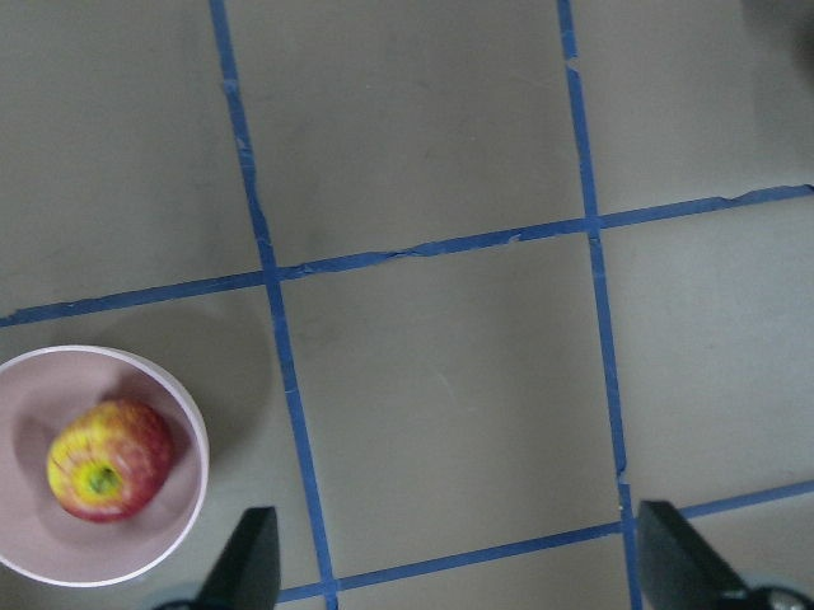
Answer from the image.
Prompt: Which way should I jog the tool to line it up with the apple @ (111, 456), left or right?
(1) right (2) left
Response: 2

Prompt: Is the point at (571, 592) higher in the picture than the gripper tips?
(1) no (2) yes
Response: 1

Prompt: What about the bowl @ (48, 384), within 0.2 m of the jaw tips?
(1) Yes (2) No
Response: 2

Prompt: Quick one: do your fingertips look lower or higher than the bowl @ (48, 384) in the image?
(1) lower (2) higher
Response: 1

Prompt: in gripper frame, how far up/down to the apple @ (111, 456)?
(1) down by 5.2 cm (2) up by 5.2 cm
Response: 1

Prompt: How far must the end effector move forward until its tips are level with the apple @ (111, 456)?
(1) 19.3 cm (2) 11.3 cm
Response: 1

